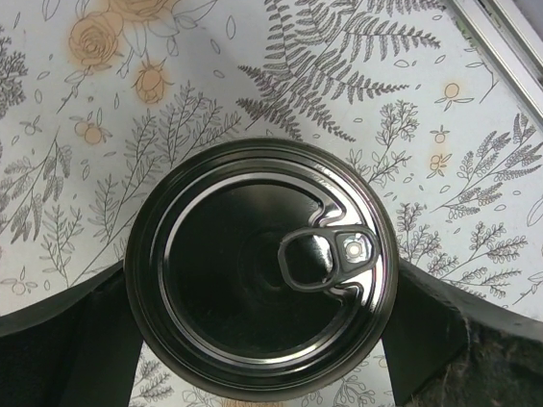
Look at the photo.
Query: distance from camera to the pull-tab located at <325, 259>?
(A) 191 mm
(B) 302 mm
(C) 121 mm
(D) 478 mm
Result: C
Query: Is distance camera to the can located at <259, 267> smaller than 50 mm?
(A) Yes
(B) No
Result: B
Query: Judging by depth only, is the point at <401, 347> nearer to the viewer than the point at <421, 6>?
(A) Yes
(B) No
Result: A
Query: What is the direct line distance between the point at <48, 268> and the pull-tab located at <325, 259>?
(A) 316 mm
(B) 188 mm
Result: B
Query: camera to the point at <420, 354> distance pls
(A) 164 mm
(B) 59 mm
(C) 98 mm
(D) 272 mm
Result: C
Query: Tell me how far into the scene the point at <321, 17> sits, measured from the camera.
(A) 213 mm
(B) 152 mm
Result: A
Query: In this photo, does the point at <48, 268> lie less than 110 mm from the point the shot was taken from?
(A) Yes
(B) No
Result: B
